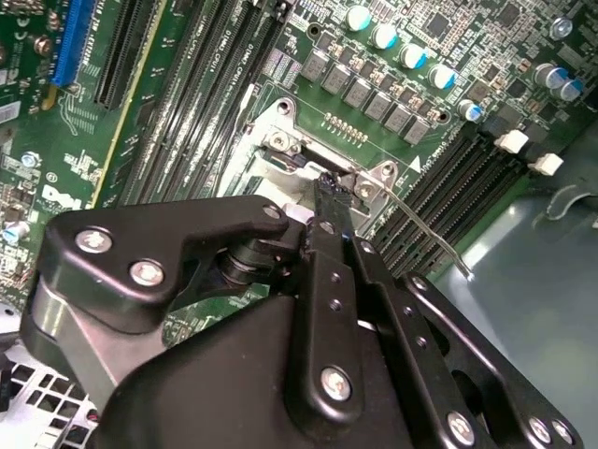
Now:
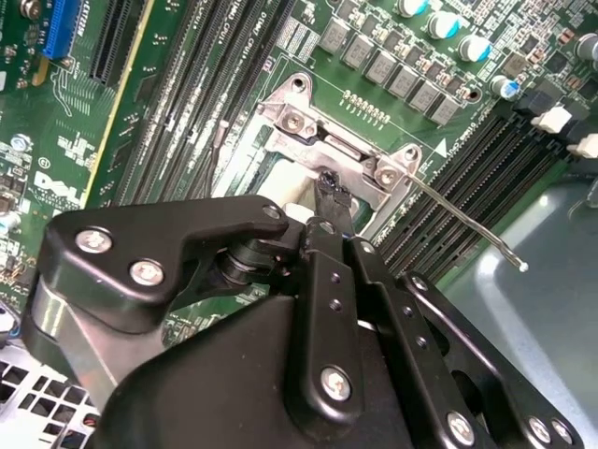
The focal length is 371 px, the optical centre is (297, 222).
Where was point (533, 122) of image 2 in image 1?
[495, 142]
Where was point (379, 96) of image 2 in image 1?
[357, 119]
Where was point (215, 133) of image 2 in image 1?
[208, 151]
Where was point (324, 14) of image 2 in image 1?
[305, 46]
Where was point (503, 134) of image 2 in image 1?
[471, 151]
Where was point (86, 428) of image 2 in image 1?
[89, 423]
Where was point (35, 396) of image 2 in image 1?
[41, 392]
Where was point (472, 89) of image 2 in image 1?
[441, 111]
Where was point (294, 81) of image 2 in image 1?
[280, 105]
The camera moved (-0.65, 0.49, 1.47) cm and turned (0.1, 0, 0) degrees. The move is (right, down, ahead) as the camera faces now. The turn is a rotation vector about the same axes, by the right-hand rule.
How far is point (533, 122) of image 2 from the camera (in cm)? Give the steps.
Same point in image 1: (495, 142)
Lens distortion: small
With the camera's turn undone = (495, 142) rotated by (-0.1, 0, 0) degrees = (495, 143)
Parallax in x = 495 - 533 = -38 px
Pixels from centre = 495 - 297 = 198 px
Depth = (focal length · move right - pixels from centre · move ahead) / parallax = (371 · (-0.65) - 198 · 1.47) / (-38) = (-241.15 - 291.06) / (-38) = -532.21 / (-38) = 14.0 cm
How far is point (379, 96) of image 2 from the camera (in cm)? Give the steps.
Same point in image 1: (357, 119)
Lens distortion: small
With the camera's turn undone = (357, 119) rotated by (-0.1, 0, 0) degrees = (357, 120)
Parallax in y = 120 - 96 = 24 px
Pixels from centre = 120 - 222 = -102 px
Depth = (focal length · move down - pixels from centre · move ahead) / parallax = (371 · 0.49 - (-102) · 1.47) / 24 = (181.79 - (-149.94)) / 24 = 331.73 / 24 = 13.8 cm
